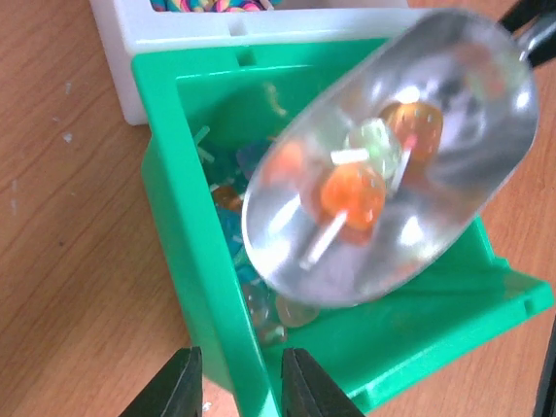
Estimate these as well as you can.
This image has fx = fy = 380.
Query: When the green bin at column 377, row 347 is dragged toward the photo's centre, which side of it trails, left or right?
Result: right
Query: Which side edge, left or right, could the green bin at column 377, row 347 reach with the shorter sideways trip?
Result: right
